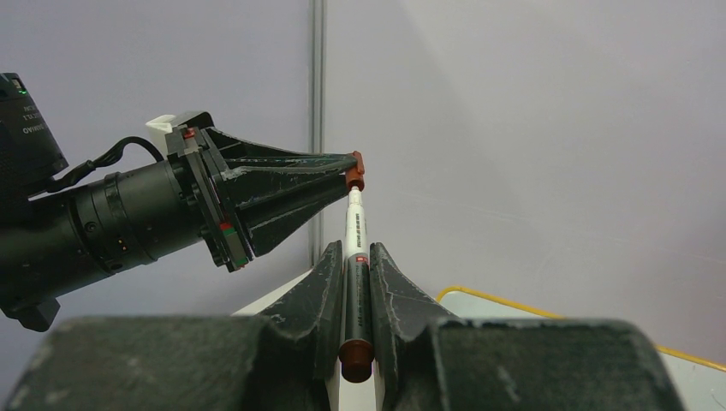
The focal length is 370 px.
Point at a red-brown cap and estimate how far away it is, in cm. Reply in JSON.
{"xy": [356, 350], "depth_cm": 10.1}
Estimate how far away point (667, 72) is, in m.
0.562
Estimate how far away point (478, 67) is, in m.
0.710
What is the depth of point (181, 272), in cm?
72.4
